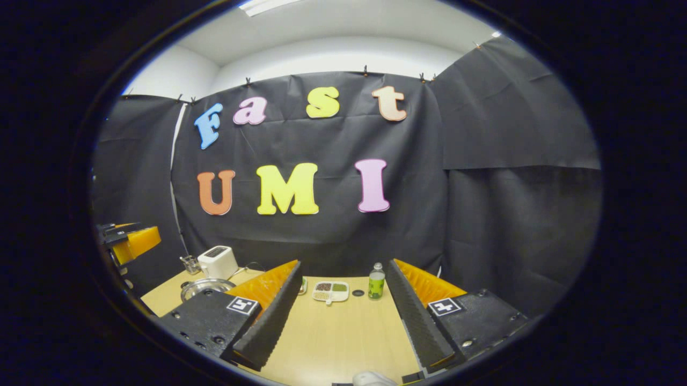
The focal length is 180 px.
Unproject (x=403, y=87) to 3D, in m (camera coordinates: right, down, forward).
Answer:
(0.402, -0.845, 0.893)

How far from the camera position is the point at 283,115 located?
90.3cm

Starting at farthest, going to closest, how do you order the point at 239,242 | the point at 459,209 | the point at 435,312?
the point at 239,242 → the point at 459,209 → the point at 435,312

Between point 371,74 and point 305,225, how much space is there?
4.028 ft

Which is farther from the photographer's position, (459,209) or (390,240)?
(390,240)

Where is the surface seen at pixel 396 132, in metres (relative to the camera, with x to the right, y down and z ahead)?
(0.302, -0.429, 0.910)

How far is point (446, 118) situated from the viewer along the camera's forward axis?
0.82m

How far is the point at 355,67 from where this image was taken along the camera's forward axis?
2.964ft

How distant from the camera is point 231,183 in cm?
87.6

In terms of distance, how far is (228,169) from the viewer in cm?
87.2

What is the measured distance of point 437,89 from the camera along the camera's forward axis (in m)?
0.82

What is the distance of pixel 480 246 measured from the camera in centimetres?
60.8

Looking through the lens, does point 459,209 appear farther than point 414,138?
No

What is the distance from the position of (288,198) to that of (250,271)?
0.55 m

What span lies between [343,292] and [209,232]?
37.30 inches

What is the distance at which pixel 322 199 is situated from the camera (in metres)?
0.94

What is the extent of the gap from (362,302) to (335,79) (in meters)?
1.44

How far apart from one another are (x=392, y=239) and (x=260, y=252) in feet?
2.58

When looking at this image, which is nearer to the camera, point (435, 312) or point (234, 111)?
point (435, 312)

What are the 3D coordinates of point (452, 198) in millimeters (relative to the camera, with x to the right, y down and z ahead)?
(609, 8, 840)

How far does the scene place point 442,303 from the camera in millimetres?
66

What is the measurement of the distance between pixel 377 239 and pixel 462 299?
909mm

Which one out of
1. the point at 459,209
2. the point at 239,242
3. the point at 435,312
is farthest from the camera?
the point at 239,242
